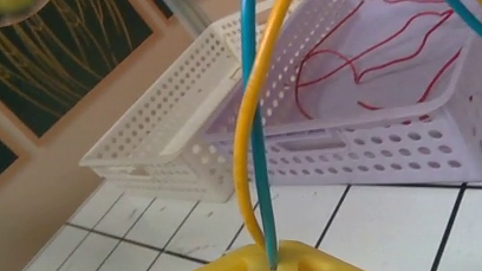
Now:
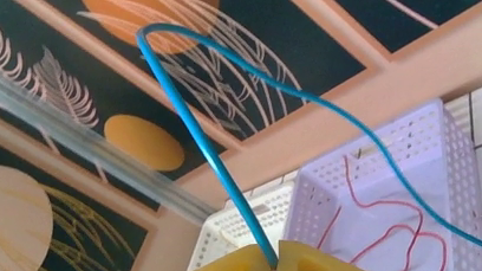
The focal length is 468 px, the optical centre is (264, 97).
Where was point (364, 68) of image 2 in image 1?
out of view
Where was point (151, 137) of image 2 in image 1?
out of view
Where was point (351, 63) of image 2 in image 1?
out of view
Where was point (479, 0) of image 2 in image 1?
out of view
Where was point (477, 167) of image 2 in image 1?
out of view
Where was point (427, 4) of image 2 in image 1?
out of view
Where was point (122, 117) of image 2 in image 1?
out of view
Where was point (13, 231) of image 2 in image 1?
out of view
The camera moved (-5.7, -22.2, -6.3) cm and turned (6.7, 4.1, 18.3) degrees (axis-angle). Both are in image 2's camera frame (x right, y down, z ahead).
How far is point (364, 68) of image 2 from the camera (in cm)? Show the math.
Match in image 1: out of view, so can't triangulate
Depth by eye ≈ 67.8 cm
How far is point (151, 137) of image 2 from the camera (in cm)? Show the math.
Match in image 1: out of view, so can't triangulate
Depth by eye ≈ 94.2 cm
